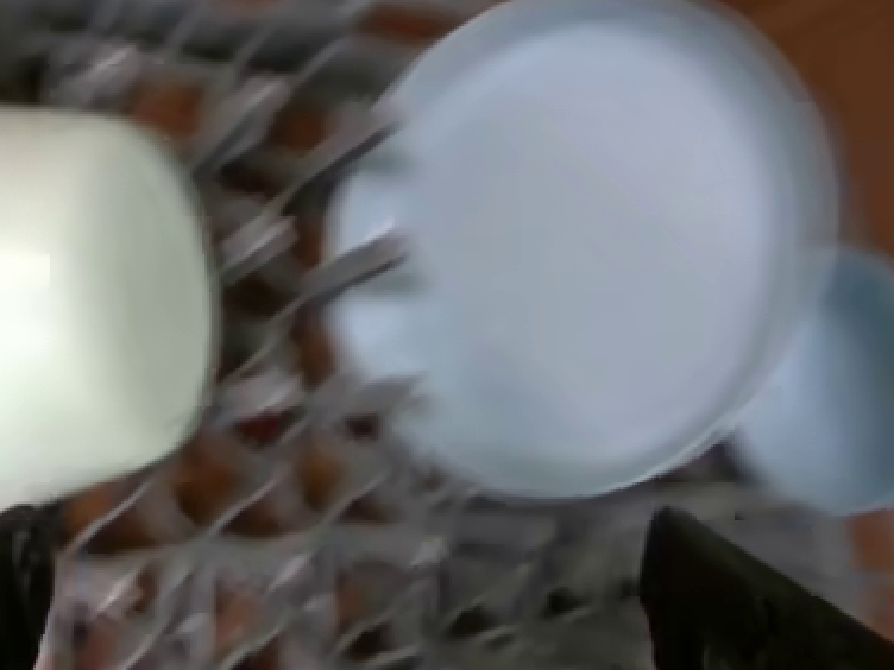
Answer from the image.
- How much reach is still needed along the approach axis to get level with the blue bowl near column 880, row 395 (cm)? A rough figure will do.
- 22 centimeters
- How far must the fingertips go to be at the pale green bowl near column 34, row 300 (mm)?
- 108 millimeters
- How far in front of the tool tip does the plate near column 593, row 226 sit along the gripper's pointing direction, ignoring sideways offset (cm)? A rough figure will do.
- 19 centimeters
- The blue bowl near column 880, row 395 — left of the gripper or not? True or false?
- False
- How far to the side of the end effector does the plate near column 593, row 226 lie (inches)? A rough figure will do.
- 4 inches right
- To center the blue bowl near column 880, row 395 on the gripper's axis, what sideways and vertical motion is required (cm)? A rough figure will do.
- 24 centimeters right / 12 centimeters down
